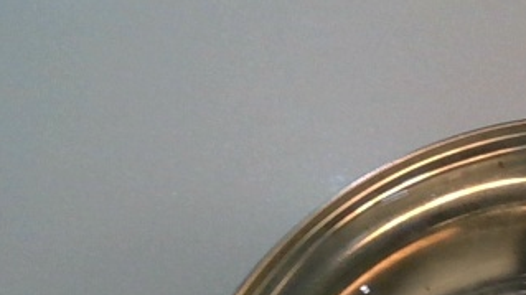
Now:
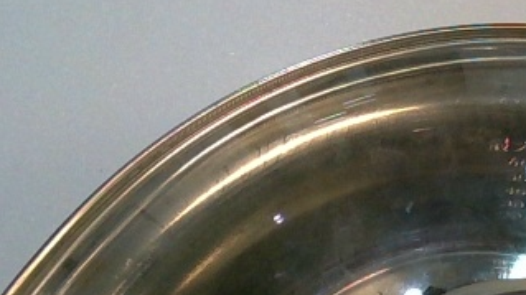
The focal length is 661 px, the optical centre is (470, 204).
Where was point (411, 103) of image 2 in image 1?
[487, 182]
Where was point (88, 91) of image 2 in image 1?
[181, 172]
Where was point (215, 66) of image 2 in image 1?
[288, 143]
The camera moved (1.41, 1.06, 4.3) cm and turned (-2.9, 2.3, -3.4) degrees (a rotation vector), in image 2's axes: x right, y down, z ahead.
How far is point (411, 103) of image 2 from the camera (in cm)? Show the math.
In image 1: (487, 182)
Lens distortion: small
Corrected for the turn = (487, 182) rotated by (2.9, -2.3, 3.4) degrees = (463, 149)
Disparity in x = 463 - 411 = 52 px
Pixels from centre = 463 - 470 = -7 px
Depth = (focal length × move right - pixels from centre × move ahead) / disparity = (661 × 1.41 - (-7) × 4.3) / 52 = (932.01 - (-30.1)) / 52 = 962.11 / 52 = 18.5 cm
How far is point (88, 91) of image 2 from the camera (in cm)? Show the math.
In image 1: (181, 172)
Lens distortion: small
Corrected for the turn = (181, 172) rotated by (2.9, -2.3, 3.4) degrees = (151, 119)
Disparity in x = 151 - 88 = 63 px
Pixels from centre = 151 - 470 = -319 px
Depth = (focal length × move right - pixels from centre × move ahead) / disparity = (661 × 1.41 - (-319) × 4.3) / 63 = (932.01 - (-1371.7)) / 63 = 2303.71 / 63 = 36.6 cm
